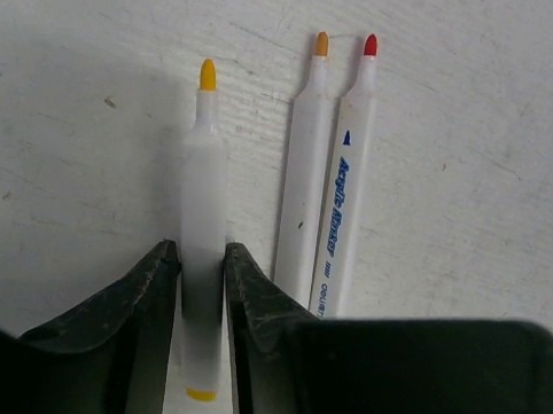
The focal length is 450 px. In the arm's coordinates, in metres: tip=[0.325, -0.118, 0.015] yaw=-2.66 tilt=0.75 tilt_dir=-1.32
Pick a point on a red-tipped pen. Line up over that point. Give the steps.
Red-tipped pen: pixel (371, 45)
Where the gripper would land: (200, 252)
Gap right in the picture ≈ 0.055 m
Gap up in the picture ≈ 0.067 m
Picture right, in the arm's axes = (cos(yaw), sin(yaw)) = (cos(-2.66), sin(-2.66)) = (-0.886, -0.463)
Picture up, in the arm's axes = (-sin(yaw), cos(yaw)) = (0.463, -0.886)
Move = gap right · picture right + gap up · picture up = 0.055 · (-0.886, -0.463) + 0.067 · (0.463, -0.886) = (-0.018, -0.085) m
New position = tip + move = (0.325, -0.118) + (-0.018, -0.085) = (0.307, -0.203) m
Distance to move = √((-0.018)² + (-0.085)²) = 0.087 m
Lined up to begin with (within 0.02 m)? 0.087 ≥ 0.02, so no
